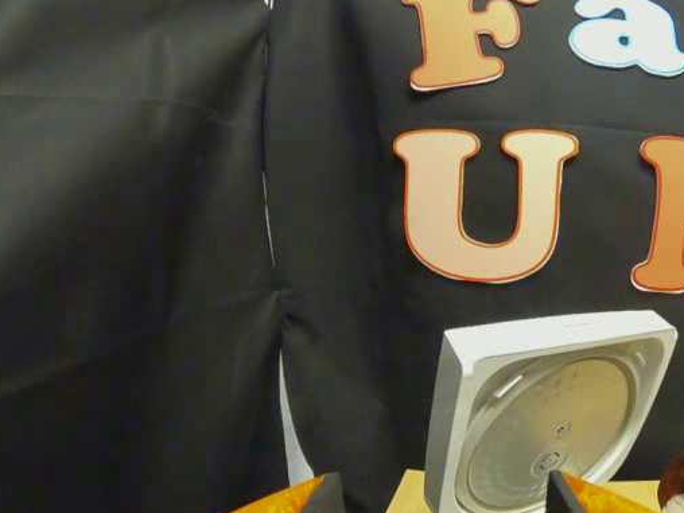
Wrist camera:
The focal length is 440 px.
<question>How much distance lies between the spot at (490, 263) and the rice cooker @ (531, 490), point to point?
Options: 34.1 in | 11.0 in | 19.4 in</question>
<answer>19.4 in</answer>
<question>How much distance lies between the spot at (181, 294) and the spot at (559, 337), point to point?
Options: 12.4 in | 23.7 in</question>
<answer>23.7 in</answer>
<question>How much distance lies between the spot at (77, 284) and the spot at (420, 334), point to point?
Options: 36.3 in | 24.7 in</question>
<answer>24.7 in</answer>
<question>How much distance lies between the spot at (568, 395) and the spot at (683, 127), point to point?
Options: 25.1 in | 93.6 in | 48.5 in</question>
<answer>25.1 in</answer>
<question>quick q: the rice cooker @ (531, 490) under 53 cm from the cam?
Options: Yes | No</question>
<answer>Yes</answer>
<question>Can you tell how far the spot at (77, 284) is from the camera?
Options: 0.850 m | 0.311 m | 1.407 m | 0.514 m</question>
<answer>0.514 m</answer>
